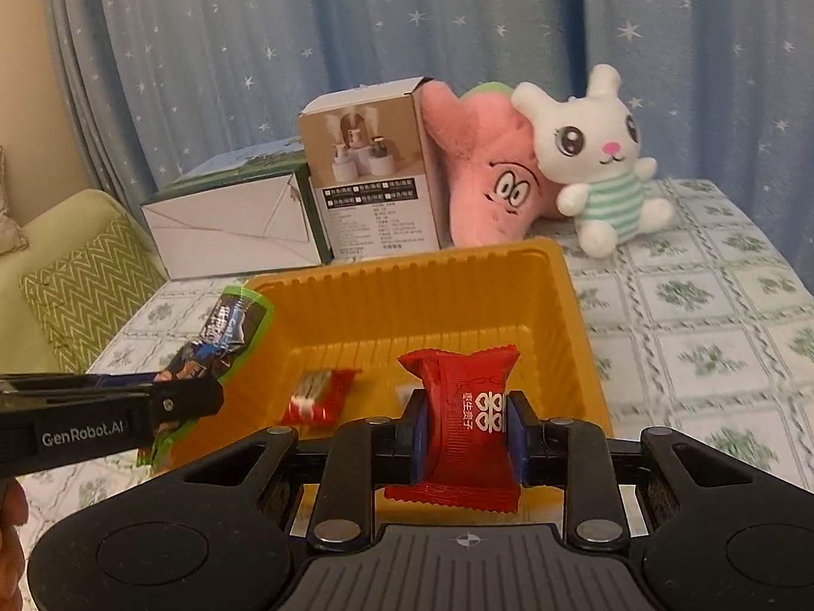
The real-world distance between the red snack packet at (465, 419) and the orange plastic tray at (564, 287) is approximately 183 mm.
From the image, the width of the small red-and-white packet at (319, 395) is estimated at 37 mm.
